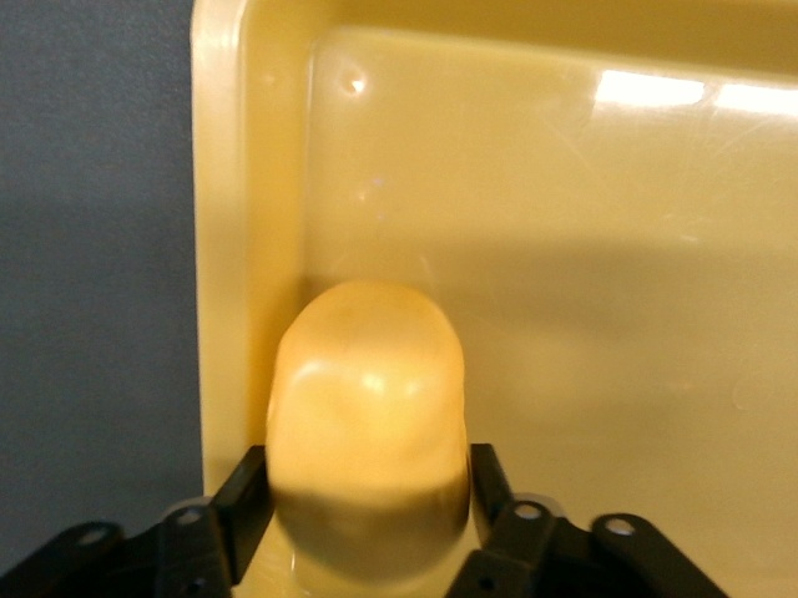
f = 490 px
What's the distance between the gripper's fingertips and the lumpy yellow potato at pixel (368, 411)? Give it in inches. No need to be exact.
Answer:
About 2 in straight-line.
